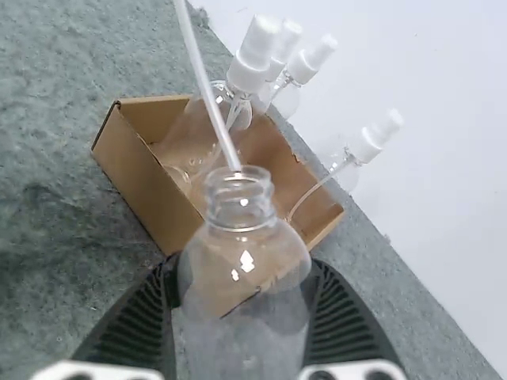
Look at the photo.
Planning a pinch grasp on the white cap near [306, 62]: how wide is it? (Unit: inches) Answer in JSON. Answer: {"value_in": 0.7}
